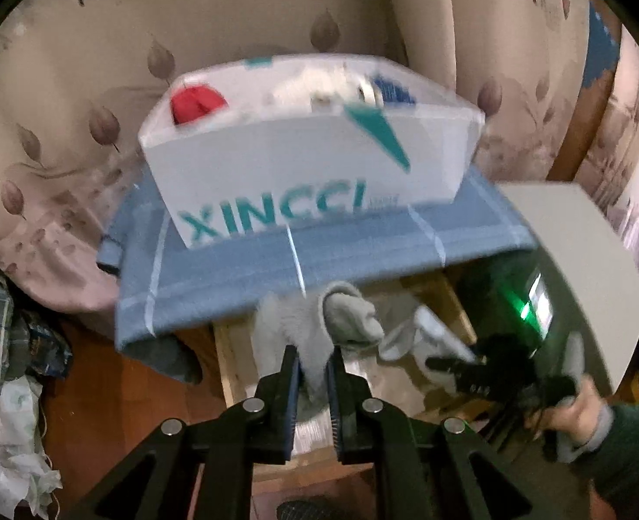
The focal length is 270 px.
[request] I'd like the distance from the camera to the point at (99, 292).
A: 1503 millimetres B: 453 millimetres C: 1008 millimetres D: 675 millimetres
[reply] B
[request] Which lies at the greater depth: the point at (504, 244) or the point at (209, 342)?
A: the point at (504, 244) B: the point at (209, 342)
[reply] B
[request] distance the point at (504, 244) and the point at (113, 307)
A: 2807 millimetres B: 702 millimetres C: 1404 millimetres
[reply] B
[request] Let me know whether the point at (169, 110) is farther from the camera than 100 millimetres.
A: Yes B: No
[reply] A
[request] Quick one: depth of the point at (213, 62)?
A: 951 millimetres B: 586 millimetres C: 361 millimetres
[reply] C
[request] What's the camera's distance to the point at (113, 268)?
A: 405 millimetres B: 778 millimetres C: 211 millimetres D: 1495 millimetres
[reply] A
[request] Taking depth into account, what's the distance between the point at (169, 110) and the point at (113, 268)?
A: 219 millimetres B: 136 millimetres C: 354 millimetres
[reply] C
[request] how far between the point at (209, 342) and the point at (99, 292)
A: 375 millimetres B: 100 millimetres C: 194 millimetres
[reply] A
